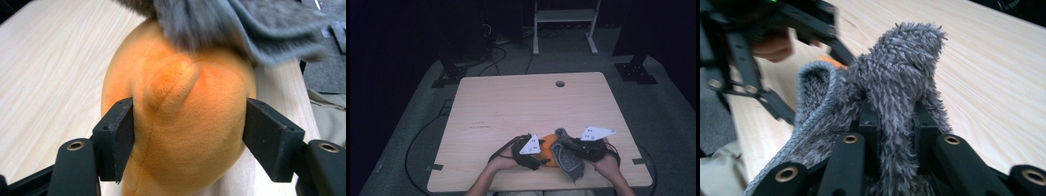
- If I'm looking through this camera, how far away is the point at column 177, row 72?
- about 8.5 cm
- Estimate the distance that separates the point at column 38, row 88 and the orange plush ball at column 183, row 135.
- about 26.9 cm
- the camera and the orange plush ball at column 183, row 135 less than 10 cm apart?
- yes
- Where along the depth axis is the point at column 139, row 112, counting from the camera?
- about 8.8 cm
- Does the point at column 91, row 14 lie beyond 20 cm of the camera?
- yes
